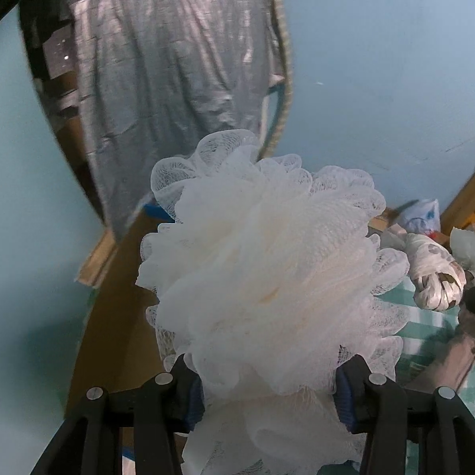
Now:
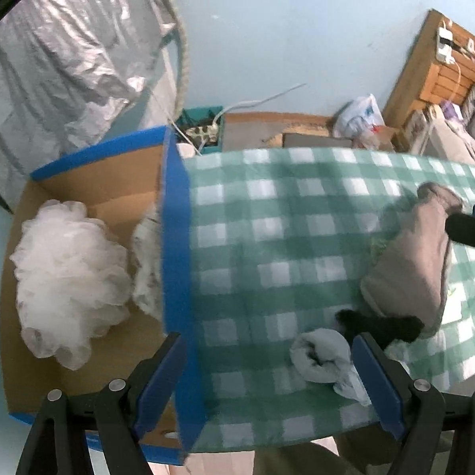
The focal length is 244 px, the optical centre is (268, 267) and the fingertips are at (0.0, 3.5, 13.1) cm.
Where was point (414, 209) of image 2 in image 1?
[449, 344]
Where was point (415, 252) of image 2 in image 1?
[439, 379]
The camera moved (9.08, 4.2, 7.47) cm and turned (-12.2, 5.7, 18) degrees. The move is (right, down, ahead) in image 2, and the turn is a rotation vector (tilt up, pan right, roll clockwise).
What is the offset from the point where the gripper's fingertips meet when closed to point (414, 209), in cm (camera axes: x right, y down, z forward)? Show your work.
Same point in image 1: (449, 344)
Lens distortion: too large to triangulate
Depth by eye ≈ 26.4 cm
Right of the camera ≈ 18.6 cm
Down from the camera ≈ -7.4 cm
Offset = (right, down, depth) - fingertips = (18.6, -7.4, 26.4) - (0.0, 3.5, 13.1) = (18.6, -10.9, 13.3) cm
Is that point where the fingertips would close? no
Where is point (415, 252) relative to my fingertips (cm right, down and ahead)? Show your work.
Same point in image 1: (439, 379)
Lens distortion: too large to triangulate
Depth by eye ≈ 24.3 cm
Right of the camera ≈ 16.8 cm
Down from the camera ≈ -1.7 cm
Offset = (right, down, depth) - fingertips = (16.8, -1.7, 24.3) - (0.0, 3.5, 13.1) = (16.8, -5.2, 11.2) cm
Is that point where the fingertips would close? no
